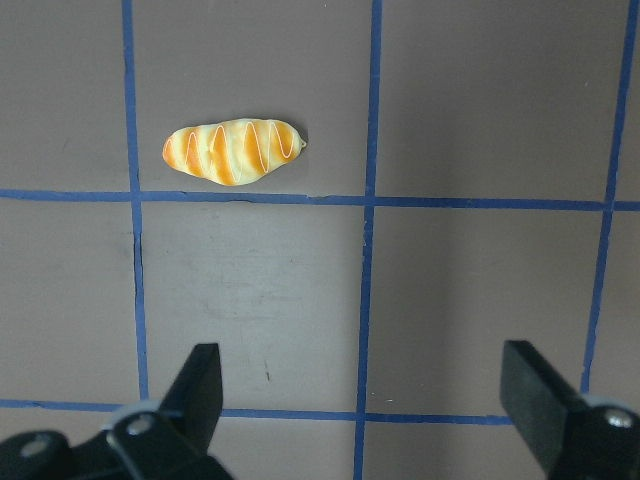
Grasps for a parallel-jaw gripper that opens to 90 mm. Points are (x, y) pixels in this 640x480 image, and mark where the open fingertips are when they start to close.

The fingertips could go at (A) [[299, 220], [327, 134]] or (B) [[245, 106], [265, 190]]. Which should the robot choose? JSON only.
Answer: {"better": "B", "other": "misses"}

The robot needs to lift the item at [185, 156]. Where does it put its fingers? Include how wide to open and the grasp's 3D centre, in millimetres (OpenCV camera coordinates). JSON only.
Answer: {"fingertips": [[227, 111], [243, 194]], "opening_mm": 81, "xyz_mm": [-90, -83, 457]}

